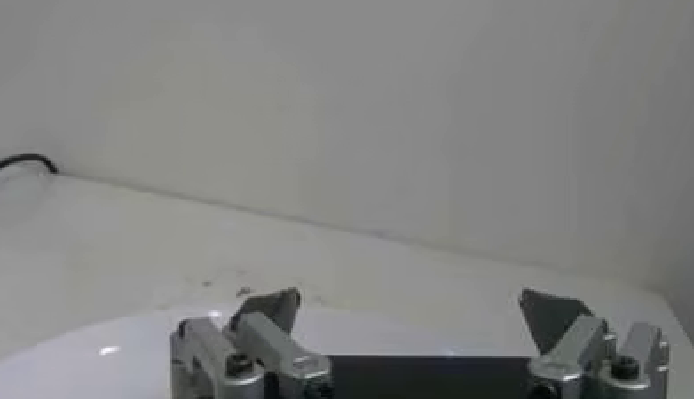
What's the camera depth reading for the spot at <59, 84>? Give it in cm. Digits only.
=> 62.7
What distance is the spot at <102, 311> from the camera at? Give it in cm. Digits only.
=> 39.5
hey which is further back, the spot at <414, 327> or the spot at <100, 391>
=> spot at <414, 327>
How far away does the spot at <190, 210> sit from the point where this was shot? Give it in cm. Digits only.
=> 59.1
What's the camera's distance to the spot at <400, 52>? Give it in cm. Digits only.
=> 52.8
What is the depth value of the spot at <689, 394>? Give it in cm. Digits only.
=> 35.8
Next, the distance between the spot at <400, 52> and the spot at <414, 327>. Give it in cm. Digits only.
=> 26.3
